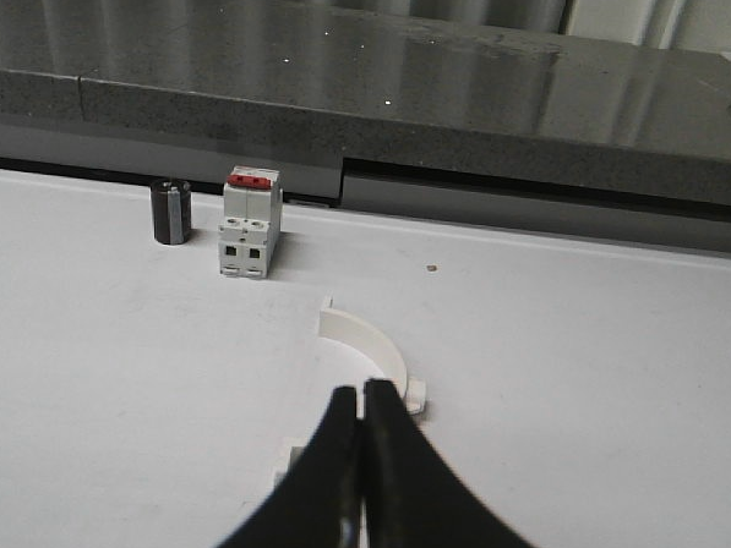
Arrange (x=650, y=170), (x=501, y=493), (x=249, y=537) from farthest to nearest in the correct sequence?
(x=650, y=170)
(x=501, y=493)
(x=249, y=537)

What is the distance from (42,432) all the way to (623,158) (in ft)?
1.537

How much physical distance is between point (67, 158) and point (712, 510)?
0.570 m

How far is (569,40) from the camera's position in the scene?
3.153 feet

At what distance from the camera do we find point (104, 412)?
0.328m

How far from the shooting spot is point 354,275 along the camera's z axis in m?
0.476

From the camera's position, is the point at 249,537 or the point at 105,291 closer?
the point at 249,537

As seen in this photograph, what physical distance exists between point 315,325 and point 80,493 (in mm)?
177

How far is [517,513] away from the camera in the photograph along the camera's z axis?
304 mm

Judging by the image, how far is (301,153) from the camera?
0.538m

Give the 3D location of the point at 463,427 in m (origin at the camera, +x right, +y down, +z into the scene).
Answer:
(0.056, 0.088, 0.349)

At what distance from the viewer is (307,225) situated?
0.539 meters

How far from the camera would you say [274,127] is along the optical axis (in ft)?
1.712

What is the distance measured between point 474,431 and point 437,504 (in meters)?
0.286

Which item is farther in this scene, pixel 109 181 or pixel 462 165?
pixel 109 181

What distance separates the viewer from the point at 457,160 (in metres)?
0.523

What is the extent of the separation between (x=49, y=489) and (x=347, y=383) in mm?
164

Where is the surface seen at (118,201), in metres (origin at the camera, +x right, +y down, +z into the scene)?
(-0.221, -0.065, 0.538)

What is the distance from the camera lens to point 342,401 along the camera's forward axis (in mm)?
105

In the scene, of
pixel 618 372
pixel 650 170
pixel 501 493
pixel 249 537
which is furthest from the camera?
pixel 650 170

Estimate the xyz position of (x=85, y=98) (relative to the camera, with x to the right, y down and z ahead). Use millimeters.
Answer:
(-244, -153, 525)

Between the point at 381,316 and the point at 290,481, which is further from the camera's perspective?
the point at 381,316

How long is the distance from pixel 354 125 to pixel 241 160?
0.111 metres
